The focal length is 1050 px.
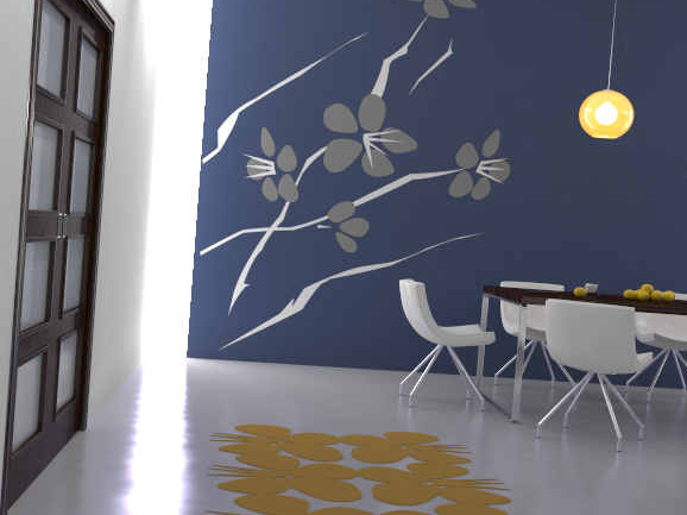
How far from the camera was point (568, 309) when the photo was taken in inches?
231

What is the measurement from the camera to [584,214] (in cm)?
857

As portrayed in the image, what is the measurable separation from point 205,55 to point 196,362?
2.48 meters

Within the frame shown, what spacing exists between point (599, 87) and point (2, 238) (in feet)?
20.3

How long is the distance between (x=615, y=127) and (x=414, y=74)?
2068mm

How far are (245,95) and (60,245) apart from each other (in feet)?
13.4

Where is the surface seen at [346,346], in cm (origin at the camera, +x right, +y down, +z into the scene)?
(2, 72, 845)

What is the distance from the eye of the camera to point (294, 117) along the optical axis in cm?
836

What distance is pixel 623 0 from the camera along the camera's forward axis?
8.53m

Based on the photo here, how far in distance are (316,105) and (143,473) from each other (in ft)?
14.6

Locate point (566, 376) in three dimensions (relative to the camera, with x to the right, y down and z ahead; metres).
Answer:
(1.83, 0.97, 8.60)

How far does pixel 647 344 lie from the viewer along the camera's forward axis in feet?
26.0

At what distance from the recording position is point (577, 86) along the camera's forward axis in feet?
28.0

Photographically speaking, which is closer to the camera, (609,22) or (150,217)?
(150,217)

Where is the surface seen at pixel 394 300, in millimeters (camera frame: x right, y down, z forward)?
(407, 344, 8467)

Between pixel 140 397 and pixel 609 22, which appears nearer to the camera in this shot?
pixel 140 397

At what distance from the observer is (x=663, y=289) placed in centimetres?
864

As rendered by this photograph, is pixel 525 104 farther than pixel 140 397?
Yes

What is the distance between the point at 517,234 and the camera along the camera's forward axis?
853 cm

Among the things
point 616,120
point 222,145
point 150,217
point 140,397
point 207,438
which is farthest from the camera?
point 222,145

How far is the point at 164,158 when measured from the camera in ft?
28.0

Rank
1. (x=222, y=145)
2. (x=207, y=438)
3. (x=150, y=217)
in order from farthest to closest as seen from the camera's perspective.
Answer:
(x=222, y=145) → (x=150, y=217) → (x=207, y=438)

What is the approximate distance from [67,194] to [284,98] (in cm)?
400
